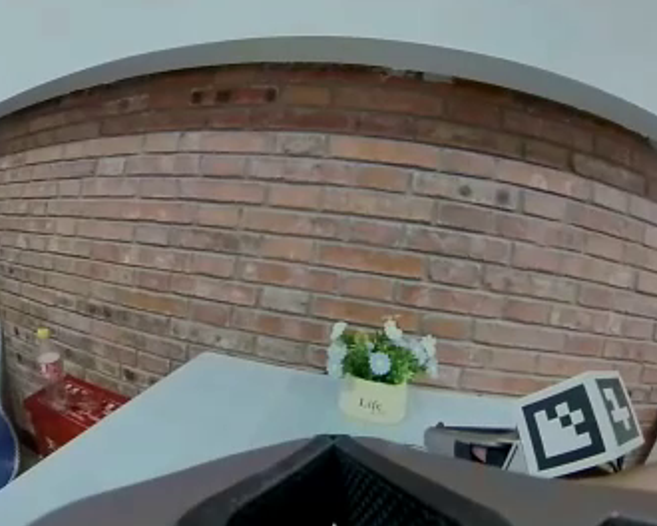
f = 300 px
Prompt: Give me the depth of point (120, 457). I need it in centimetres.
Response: From the viewpoint of this photo, point (120, 457) is 31.0 cm away.

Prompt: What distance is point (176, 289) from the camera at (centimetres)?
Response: Relative to the camera, point (176, 289) sits at a depth of 70.2 cm.

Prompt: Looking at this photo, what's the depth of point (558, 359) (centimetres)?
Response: From where the picture was taken, point (558, 359) is about 58.7 cm away.

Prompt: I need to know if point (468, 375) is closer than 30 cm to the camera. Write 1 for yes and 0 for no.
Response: 0

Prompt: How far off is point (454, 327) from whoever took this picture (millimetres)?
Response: From where the picture was taken, point (454, 327) is about 618 mm away.

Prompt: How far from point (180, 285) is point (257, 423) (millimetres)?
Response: The straight-line distance between point (257, 423) and point (180, 285) is 413 mm.

